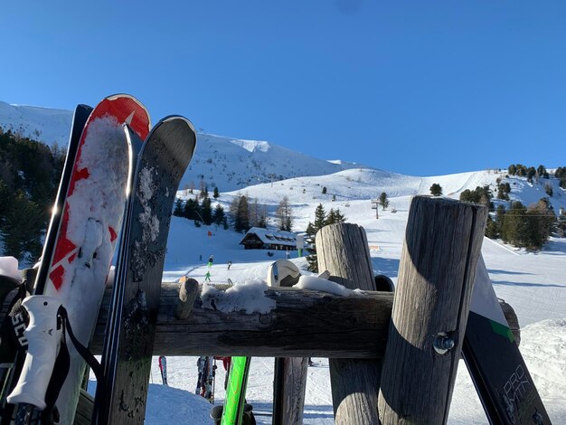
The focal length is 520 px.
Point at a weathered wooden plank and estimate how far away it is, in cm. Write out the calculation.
Pixel: (272, 329)
Edges: (96, 329), (386, 324)
Size in pixels = sqrt((386 - 96)^2 + (329 - 324)^2) = 290 px
Physical size ≈ 60.3 cm
Depth = focal length * physical size / size in pixels = 520 * 60.3 / 290 = 108.1 cm
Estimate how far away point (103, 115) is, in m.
1.12
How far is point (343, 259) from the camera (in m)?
1.11
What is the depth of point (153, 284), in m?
1.08
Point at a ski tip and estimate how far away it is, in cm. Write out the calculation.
Pixel: (133, 100)
Edges: (112, 94), (150, 118)
Size in pixels = sqrt((150 - 112)^2 + (118 - 94)^2) = 45 px
Physical size ≈ 9.6 cm
Depth = focal length * physical size / size in pixels = 520 * 9.6 / 45 = 110.9 cm
